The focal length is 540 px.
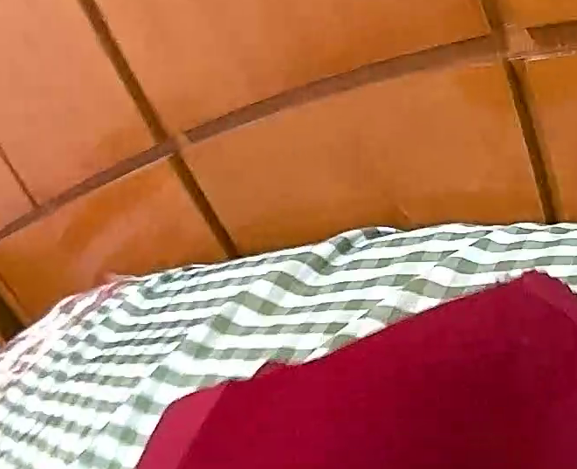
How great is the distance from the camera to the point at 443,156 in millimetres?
448

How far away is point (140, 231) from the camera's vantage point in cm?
73.8

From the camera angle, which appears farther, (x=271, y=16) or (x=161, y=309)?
(x=161, y=309)

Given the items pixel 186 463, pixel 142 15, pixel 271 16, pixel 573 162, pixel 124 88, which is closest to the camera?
pixel 186 463

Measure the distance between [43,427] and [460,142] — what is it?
484mm

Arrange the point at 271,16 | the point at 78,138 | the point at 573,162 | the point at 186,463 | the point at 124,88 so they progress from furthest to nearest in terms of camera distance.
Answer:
the point at 78,138, the point at 124,88, the point at 271,16, the point at 573,162, the point at 186,463

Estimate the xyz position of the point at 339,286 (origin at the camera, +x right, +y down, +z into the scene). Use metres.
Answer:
(0.041, 0.043, 0.438)

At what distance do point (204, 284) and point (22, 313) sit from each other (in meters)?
0.861

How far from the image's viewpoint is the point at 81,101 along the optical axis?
2.112 feet

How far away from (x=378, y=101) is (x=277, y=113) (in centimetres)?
10.7

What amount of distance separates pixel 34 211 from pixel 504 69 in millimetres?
782

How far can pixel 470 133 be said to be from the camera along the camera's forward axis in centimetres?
42.2

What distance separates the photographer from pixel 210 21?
0.488m

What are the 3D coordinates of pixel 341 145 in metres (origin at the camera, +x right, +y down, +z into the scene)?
(0.047, -0.083, 0.497)

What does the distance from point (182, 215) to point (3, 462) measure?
1.174 feet

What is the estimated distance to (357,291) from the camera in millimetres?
417

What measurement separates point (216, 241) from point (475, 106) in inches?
14.44

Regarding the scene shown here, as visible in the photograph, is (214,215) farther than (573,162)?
Yes

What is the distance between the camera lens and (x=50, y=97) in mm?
669

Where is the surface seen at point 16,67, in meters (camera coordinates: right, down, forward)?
(-0.384, -0.250, 0.665)

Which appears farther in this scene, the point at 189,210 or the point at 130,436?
the point at 189,210

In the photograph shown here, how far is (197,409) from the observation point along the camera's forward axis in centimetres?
27.1

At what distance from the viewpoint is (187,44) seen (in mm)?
518
